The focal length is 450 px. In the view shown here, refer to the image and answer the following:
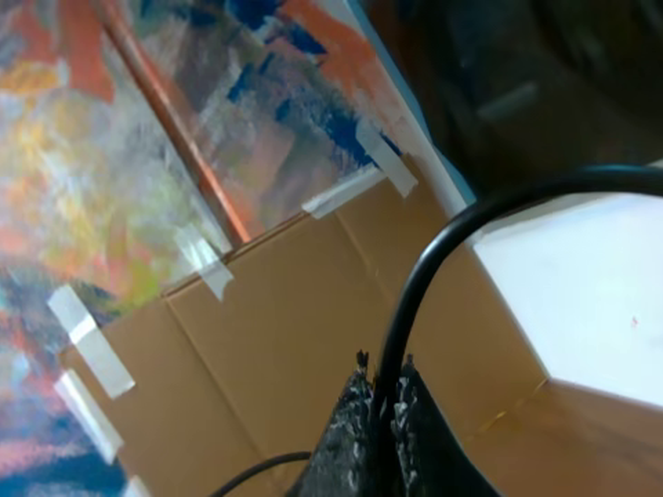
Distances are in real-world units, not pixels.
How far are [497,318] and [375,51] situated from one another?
26.50 inches

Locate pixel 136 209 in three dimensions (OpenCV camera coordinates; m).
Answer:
(-0.399, -0.081, 0.958)

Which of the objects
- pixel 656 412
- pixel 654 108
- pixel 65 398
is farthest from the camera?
pixel 65 398

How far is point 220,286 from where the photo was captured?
0.939 meters

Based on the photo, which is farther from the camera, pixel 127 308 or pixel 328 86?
pixel 328 86

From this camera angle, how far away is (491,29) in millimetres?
689

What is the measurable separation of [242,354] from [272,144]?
0.449m

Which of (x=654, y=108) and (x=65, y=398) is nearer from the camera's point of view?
(x=654, y=108)

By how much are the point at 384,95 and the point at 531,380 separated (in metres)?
0.728

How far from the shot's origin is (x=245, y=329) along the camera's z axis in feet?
3.052

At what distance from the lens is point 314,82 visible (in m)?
1.009

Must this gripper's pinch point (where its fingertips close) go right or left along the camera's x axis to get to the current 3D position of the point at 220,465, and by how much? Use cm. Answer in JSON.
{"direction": "left", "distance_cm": 22.2}

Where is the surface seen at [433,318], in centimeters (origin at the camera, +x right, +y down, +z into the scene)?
(22.4, 15.2, 96.7)

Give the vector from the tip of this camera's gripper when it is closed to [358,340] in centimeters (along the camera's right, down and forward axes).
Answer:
(5.1, 15.9, 85.1)

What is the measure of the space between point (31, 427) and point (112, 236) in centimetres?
38.7

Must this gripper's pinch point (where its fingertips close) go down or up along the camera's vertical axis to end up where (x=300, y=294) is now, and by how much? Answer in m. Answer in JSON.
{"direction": "down", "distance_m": 0.062}

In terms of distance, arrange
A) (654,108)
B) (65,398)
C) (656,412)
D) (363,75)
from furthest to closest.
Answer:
(363,75) → (65,398) → (656,412) → (654,108)

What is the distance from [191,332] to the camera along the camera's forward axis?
92.3 cm

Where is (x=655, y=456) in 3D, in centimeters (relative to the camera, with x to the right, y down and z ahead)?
(47.2, 30.3, 60.8)

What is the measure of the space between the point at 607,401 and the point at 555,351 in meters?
0.142

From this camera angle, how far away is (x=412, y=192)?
99.5 cm

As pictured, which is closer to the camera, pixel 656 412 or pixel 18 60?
pixel 656 412

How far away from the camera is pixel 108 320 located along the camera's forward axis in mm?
929

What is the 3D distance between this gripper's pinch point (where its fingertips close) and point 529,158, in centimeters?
74.9

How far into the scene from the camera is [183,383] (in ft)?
2.978

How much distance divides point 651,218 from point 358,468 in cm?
63.6

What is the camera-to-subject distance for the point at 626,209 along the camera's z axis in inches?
22.64
